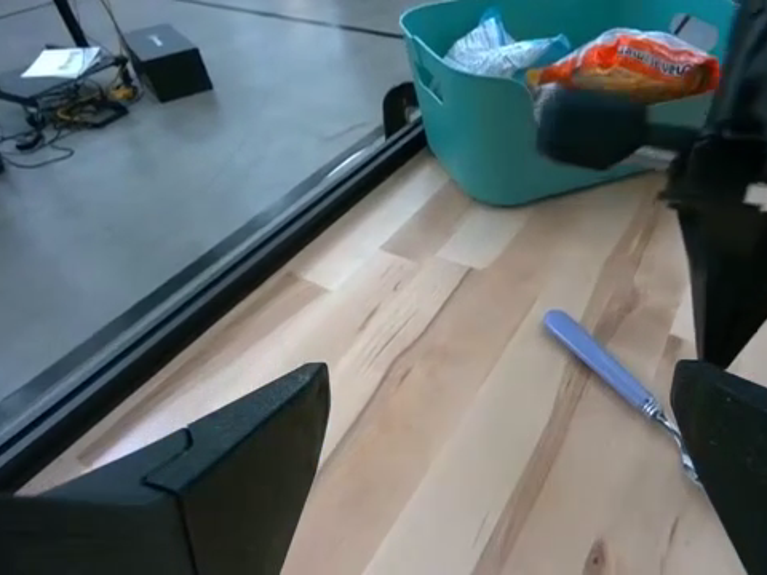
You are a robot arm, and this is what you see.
left or right the blue handle at (614, 371): Right.
